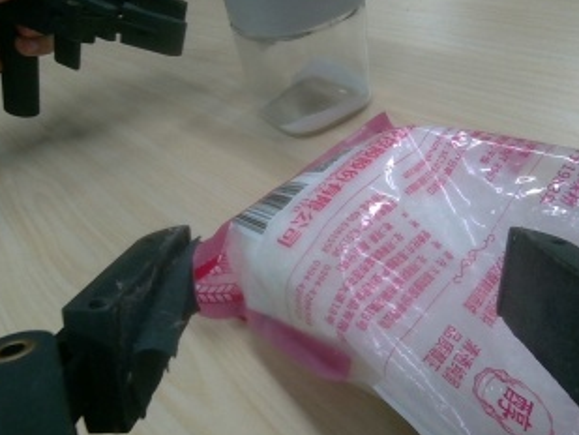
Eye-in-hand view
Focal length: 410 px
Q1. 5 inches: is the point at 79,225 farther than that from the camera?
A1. Yes

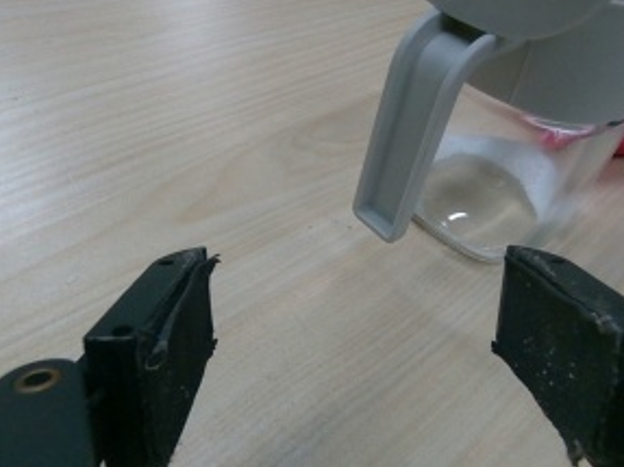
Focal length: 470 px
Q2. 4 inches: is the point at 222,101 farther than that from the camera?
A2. Yes

